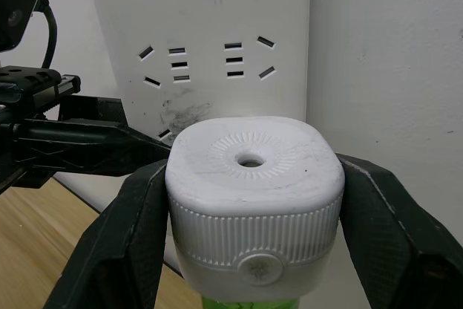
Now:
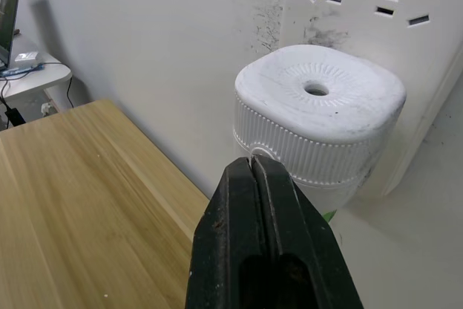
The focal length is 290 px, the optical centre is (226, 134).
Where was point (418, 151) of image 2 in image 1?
hidden
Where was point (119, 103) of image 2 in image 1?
hidden
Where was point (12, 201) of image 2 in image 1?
out of view
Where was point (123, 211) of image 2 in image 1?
[51, 281]
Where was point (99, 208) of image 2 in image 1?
[23, 284]
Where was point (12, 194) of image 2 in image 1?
out of view
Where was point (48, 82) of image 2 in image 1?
out of view
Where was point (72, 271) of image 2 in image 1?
out of view
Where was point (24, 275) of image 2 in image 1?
out of view
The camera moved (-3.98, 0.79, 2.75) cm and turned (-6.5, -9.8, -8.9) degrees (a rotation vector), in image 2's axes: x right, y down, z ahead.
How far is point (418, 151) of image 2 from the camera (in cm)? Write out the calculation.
Same point in image 1: hidden, so can't triangulate
Depth ≈ 14.4 cm
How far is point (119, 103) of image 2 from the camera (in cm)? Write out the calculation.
Same point in image 1: hidden, so can't triangulate
Depth ≈ 55.0 cm
